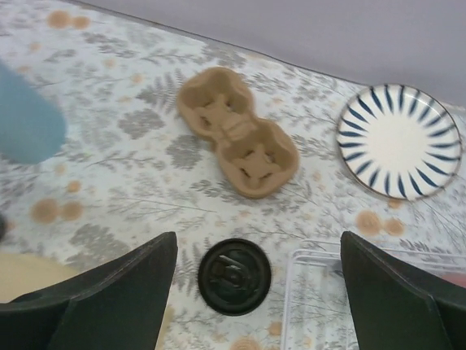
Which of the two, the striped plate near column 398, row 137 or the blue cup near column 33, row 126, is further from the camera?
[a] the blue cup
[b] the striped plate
b
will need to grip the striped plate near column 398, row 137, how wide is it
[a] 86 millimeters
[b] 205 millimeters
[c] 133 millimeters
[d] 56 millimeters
b
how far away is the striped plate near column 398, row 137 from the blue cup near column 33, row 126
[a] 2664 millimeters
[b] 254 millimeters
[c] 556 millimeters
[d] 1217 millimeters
c
